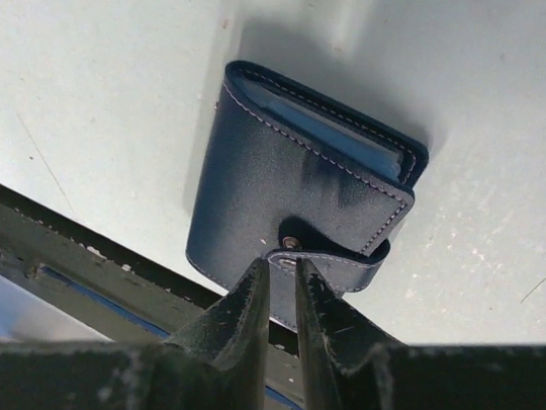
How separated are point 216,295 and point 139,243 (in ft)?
0.18

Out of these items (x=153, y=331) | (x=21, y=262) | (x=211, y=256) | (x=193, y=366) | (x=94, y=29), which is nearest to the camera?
(x=193, y=366)

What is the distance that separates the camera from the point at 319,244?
16.8 centimetres

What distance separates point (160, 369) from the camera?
34mm

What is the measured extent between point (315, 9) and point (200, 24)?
44 millimetres

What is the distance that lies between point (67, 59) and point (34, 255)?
200 millimetres

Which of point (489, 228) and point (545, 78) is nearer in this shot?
point (545, 78)

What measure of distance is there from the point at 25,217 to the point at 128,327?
110 mm

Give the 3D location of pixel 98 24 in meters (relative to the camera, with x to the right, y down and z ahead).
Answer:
(-0.069, -0.071, 0.174)

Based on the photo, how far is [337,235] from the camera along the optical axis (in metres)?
0.16

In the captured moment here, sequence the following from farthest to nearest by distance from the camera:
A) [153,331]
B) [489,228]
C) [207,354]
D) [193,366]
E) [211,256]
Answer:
[153,331] > [211,256] > [489,228] > [207,354] > [193,366]

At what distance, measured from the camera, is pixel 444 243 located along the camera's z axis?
6.37 inches

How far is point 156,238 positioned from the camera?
251 millimetres

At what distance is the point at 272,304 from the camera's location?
20.5cm

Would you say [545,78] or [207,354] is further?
[545,78]

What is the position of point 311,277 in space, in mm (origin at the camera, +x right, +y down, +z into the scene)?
(11, 21, 122)

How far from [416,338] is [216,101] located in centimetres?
13.9

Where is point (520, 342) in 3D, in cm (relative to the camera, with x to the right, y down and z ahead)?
(10.2, 5.7, 17.3)

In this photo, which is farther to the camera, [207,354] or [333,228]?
[333,228]

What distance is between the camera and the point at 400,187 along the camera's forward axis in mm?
138

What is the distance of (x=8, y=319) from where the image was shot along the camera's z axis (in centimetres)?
48.9

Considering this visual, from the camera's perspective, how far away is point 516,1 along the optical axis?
0.11 metres

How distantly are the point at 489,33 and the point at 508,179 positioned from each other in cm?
4.6
